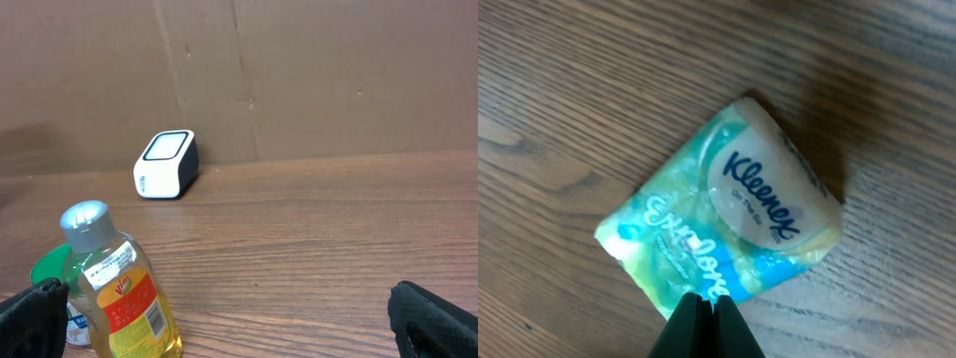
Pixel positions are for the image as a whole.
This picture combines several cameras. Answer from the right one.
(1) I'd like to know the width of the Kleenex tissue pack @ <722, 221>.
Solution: Approx. 5.1 centimetres
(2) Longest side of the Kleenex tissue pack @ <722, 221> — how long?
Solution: Approx. 7.2 centimetres
